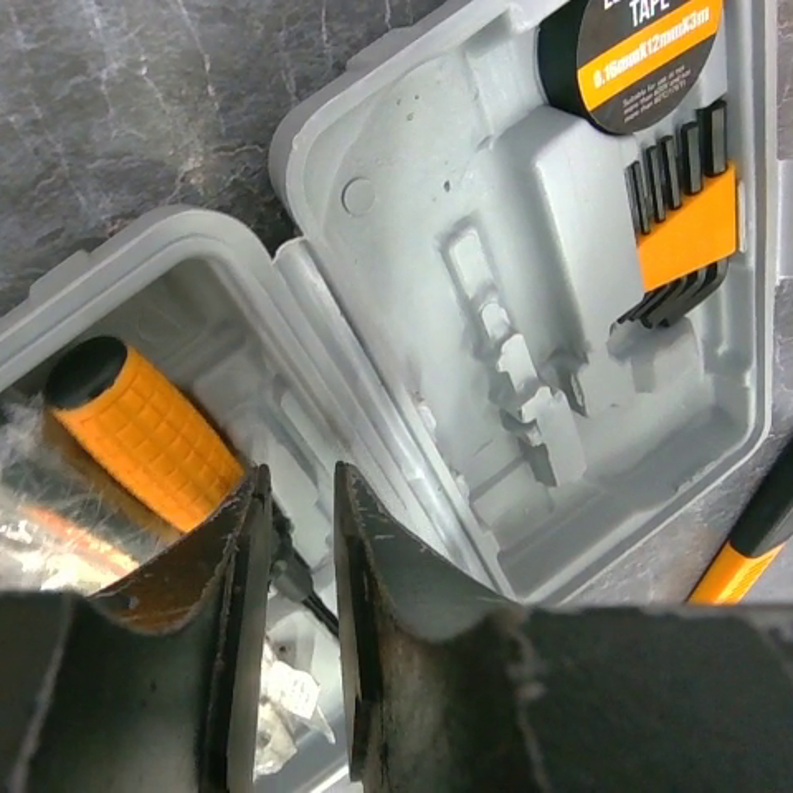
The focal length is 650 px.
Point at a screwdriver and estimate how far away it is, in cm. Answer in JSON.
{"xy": [792, 488], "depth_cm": 30.1}
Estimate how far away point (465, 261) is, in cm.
17.3
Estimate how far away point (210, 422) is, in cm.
15.3
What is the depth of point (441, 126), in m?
0.153
